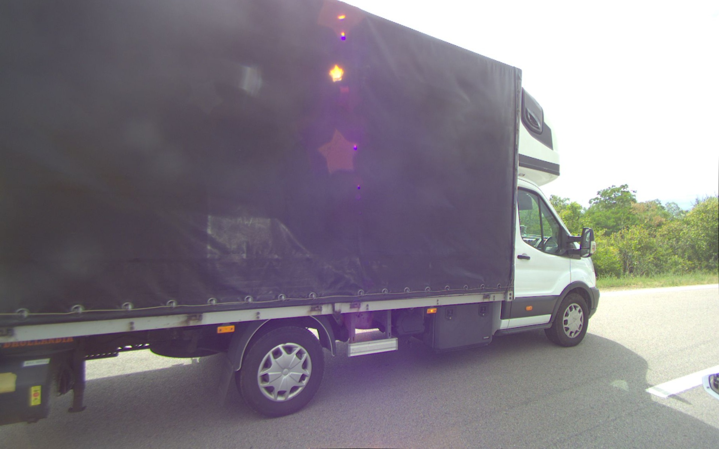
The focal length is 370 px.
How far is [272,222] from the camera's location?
266 centimetres

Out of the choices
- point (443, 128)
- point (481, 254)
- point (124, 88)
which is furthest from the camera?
point (481, 254)

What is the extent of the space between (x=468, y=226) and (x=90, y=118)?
9.87 feet

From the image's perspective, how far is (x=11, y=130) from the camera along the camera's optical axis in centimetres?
192

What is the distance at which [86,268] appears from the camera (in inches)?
81.8

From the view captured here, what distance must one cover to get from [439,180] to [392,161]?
55 centimetres

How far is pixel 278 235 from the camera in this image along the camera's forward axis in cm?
264

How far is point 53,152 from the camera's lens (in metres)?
2.00

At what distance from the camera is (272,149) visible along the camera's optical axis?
8.67 ft

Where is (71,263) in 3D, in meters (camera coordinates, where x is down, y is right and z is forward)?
(0.20, -1.61, 2.04)

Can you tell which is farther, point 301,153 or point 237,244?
point 301,153

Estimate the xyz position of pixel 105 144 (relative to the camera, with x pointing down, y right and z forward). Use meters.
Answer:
(-0.46, -1.48, 2.12)

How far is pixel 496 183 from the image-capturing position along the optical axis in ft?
13.9

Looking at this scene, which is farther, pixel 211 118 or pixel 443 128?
pixel 443 128

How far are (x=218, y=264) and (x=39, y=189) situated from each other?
100 centimetres

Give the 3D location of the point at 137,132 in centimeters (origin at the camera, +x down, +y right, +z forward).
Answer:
(-55, -137, 224)

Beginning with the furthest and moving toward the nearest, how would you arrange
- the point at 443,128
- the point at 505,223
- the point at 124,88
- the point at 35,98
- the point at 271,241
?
the point at 505,223
the point at 443,128
the point at 271,241
the point at 124,88
the point at 35,98

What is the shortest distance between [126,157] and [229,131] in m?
0.63

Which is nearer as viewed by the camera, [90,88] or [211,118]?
[90,88]

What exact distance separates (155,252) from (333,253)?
4.00 ft

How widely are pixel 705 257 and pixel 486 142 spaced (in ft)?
82.5

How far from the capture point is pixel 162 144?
2.30 m

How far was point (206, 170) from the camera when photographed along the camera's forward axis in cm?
242
